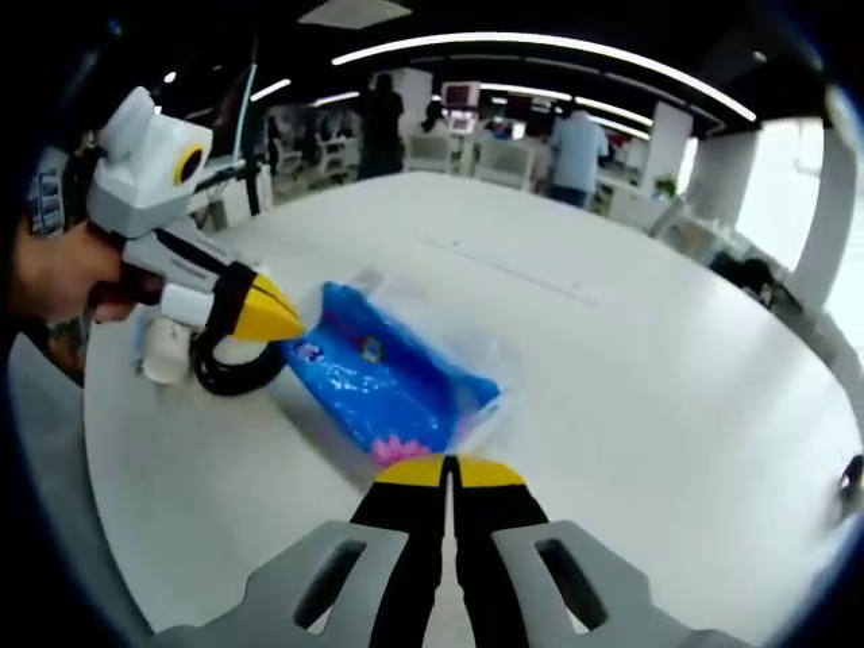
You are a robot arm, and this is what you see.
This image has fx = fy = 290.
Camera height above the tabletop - 7.1 inches
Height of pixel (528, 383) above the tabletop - 0.0 inches
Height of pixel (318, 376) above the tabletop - 2.0 inches
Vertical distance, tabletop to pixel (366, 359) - 2.1 inches
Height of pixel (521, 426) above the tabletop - 0.0 inches
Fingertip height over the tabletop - 2.3 inches
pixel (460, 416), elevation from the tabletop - 2.2 inches
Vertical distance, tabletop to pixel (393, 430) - 1.8 inches
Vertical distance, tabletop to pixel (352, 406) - 1.8 inches
